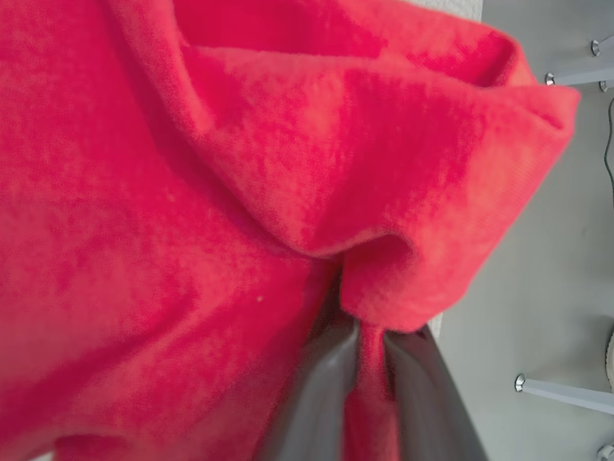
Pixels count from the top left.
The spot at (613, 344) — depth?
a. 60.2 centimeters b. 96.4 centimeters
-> b
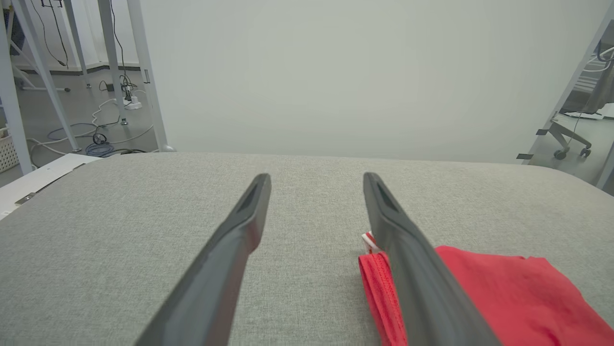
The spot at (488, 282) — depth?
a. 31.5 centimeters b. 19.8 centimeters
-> b
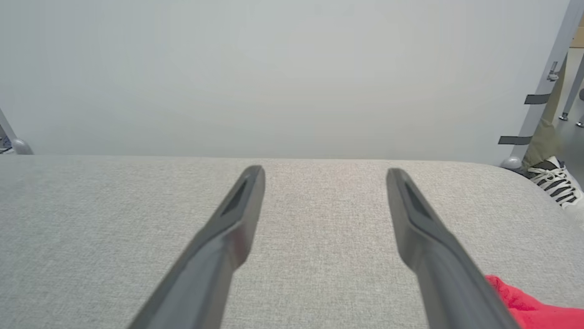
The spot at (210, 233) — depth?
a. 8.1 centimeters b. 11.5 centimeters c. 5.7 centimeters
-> a
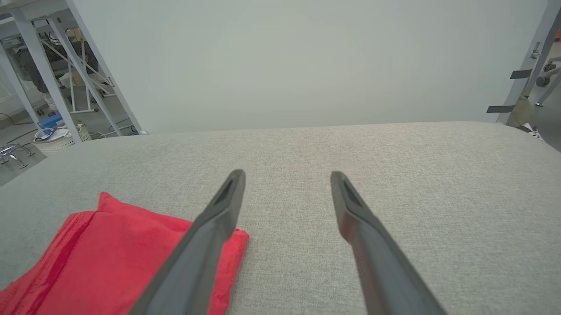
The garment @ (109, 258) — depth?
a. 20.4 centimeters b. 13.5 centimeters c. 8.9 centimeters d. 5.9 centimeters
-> a
